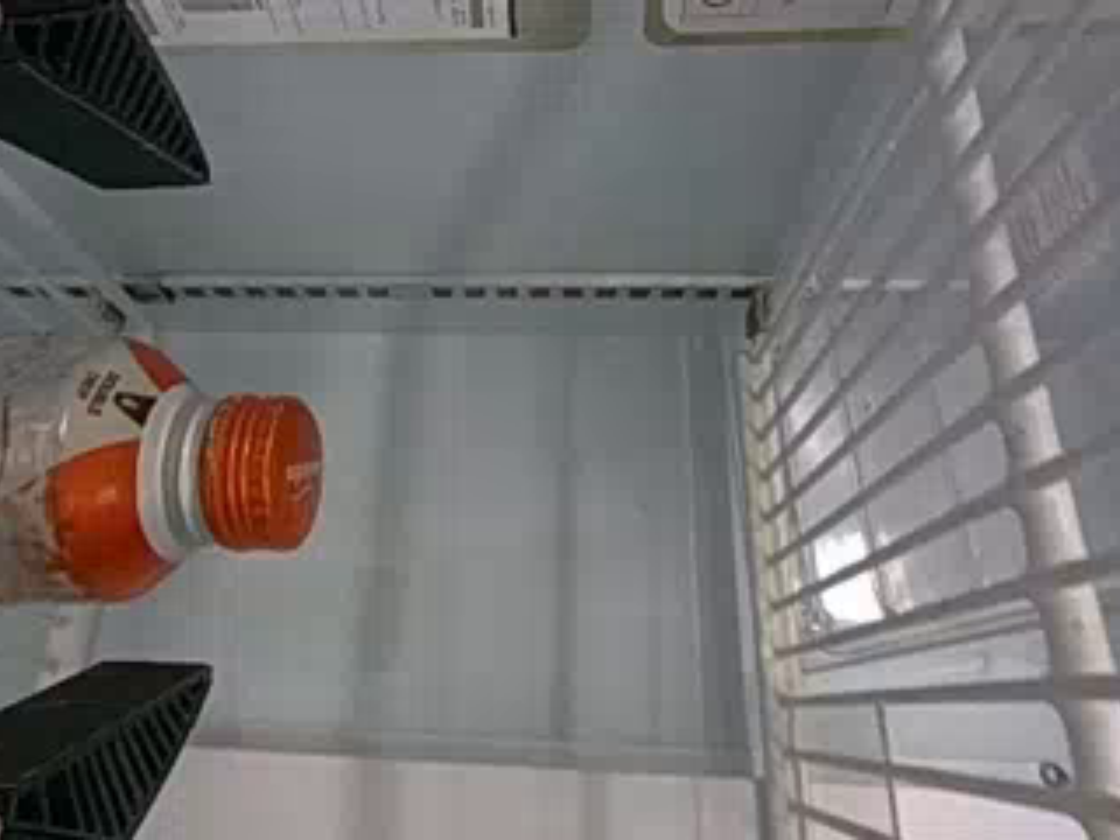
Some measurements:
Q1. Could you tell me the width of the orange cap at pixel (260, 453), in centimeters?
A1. 2.8 centimeters

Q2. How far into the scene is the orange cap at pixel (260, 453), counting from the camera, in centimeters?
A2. 17.0 centimeters

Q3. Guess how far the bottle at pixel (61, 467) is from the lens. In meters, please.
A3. 0.160 meters

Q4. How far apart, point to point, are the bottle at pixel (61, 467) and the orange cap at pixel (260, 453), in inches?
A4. 1.6 inches

